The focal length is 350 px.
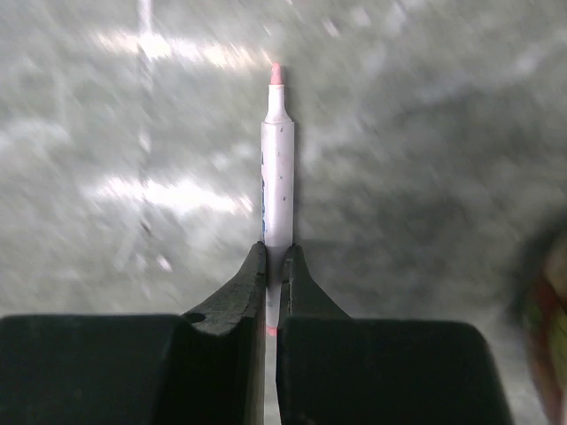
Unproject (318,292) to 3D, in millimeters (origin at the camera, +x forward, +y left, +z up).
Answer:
(92, -7, -22)

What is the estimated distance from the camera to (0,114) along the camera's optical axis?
14.3cm

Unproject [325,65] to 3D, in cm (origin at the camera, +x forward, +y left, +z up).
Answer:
(12.8, -1.3, 5.4)

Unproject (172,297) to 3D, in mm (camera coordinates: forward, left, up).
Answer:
(165, 56, -41)

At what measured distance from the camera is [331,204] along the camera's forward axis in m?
0.14

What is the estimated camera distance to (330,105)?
133mm

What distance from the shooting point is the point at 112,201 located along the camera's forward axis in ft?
0.50

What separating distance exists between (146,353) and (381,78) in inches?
4.88

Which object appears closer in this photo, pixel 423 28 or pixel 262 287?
pixel 262 287

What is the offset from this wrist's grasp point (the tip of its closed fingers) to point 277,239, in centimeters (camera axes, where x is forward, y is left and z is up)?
(-1.2, 0.0, 0.7)

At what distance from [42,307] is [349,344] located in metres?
0.19

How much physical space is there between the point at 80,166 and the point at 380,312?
5.79 inches

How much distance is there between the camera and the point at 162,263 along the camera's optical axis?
159mm

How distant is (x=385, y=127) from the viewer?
0.13 m

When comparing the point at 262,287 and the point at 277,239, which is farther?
the point at 277,239

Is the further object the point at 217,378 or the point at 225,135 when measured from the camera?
the point at 225,135

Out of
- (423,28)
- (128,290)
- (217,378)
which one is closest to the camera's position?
(217,378)

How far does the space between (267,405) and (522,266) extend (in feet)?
0.40

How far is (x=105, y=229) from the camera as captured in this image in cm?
15.6

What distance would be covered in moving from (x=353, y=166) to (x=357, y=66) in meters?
0.04

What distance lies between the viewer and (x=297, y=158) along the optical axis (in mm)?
140

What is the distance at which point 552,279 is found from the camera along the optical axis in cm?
11.2

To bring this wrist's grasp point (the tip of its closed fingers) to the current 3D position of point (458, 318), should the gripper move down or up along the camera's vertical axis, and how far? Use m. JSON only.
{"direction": "down", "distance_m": 0.031}

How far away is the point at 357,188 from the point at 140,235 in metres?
0.10

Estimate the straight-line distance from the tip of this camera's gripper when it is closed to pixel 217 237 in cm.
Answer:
2.8

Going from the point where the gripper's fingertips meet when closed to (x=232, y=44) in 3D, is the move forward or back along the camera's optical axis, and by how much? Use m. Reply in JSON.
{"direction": "back", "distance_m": 0.021}

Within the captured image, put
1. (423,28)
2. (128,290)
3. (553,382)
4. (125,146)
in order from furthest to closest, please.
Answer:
(128,290), (125,146), (423,28), (553,382)
